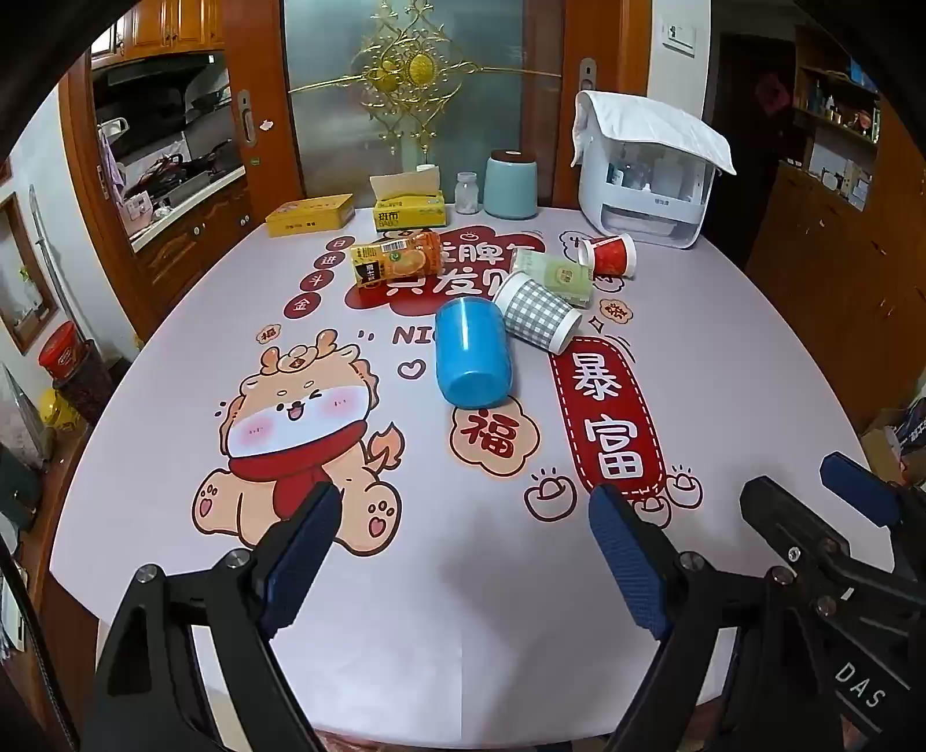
Determine whether the grey checked paper cup at (538, 317) is narrower than 4 inches. Answer in JSON.
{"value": true}

What is the longest dimension of the grey checked paper cup at (538, 317) in inches? Answer in JSON.
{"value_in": 3.6}

Planning a pinch grasp: is the blue cup at (474, 361) narrower than the 1 inch finger gap? Answer in JSON.
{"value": false}

How long would a straight line from the grey checked paper cup at (538, 317) to the red paper cup at (612, 257) be in inches? Answer in JSON.
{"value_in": 8.9}

In this image, which is closer: the red paper cup at (612, 257) or the grey checked paper cup at (538, 317)? Answer in JSON.
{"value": "grey checked paper cup"}

